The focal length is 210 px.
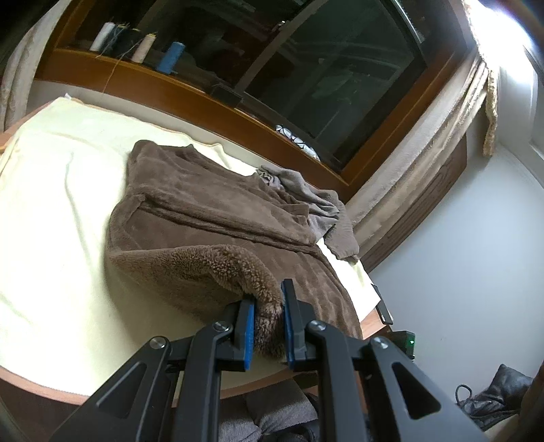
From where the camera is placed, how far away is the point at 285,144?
2.433ft

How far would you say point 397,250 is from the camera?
1.981m

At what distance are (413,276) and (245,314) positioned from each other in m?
2.292

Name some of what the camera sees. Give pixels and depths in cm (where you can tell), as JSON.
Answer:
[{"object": "crumpled grey garment", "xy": [316, 201], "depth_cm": 66.1}, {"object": "cream-covered table", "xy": [51, 203]}, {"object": "brown fleece garment", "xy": [203, 211], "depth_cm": 31.7}]

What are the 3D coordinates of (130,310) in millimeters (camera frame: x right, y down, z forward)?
(-138, 80, 167)

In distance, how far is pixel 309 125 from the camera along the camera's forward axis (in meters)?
0.853

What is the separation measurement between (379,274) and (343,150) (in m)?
1.639

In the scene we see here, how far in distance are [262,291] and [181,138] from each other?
1.975 ft

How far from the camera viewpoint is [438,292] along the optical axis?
1477 mm

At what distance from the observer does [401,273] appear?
1873 millimetres

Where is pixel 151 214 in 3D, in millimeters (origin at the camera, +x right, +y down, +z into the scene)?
(-165, -22, 266)

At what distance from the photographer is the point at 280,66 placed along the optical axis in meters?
0.610

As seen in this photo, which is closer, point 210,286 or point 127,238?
point 210,286

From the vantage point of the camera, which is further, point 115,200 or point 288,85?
point 288,85

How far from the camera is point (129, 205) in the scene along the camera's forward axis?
0.764 feet

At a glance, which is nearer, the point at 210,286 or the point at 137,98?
the point at 210,286

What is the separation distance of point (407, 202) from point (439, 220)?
120.4 centimetres

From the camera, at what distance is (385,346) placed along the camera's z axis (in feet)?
0.202
